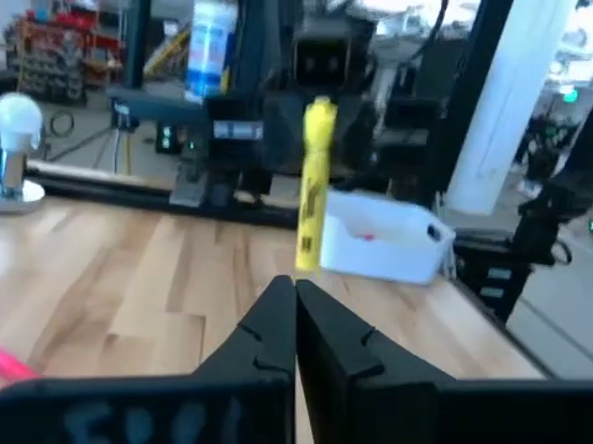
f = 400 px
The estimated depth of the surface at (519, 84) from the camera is 3.61 m.
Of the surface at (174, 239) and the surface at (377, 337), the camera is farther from the surface at (174, 239).
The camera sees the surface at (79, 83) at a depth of 4.39 m.
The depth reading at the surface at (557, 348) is 2.16 m.
